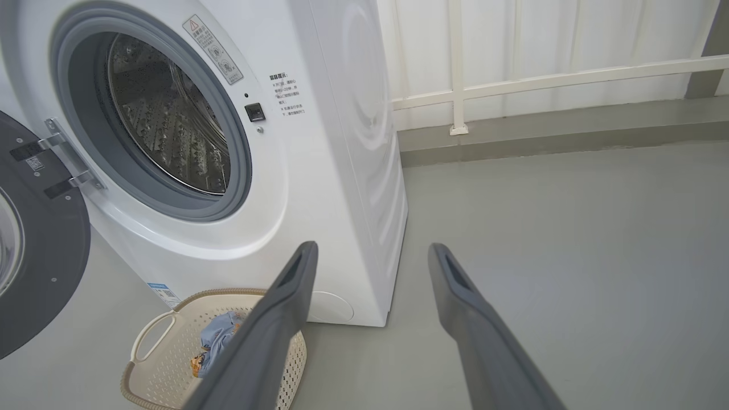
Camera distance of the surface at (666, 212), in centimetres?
It's 64.5 cm away.
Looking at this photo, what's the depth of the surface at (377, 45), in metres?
The camera is 0.554 m from the surface at (377, 45).
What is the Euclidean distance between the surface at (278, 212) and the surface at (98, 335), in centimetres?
Around 73.7 cm.
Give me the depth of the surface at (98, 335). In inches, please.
28.9 in from the camera.
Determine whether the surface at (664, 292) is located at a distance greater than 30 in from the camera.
No.
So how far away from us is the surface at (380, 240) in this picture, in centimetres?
I'd say 55.1 cm.
